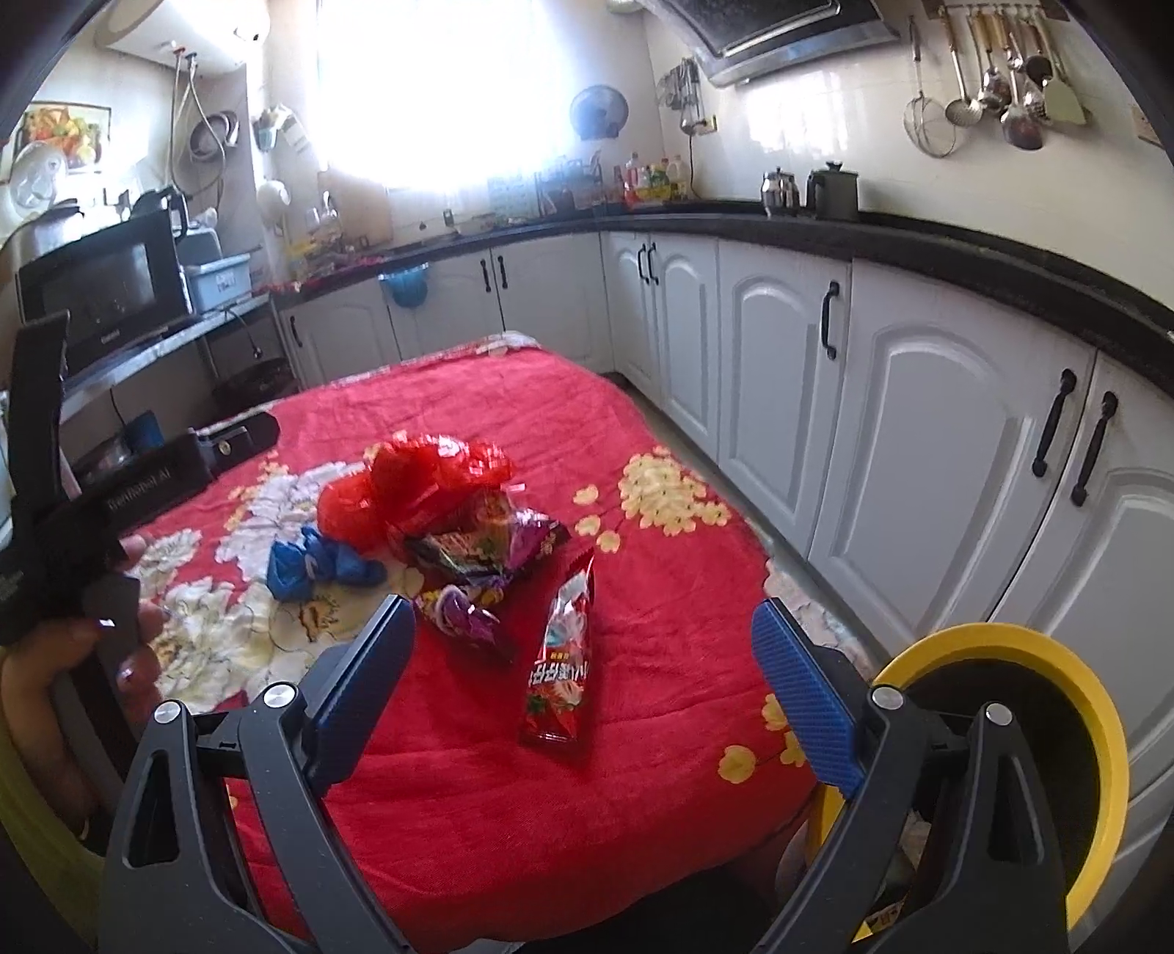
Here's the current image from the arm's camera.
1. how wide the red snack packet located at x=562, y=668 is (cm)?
2.3 centimetres.
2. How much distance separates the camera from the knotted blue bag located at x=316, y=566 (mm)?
265 millimetres.
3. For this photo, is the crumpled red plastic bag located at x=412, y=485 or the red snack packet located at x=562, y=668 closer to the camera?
The red snack packet.
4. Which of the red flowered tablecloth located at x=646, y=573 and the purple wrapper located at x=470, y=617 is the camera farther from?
The red flowered tablecloth.
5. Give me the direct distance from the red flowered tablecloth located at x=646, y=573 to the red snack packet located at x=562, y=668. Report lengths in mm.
85 millimetres.
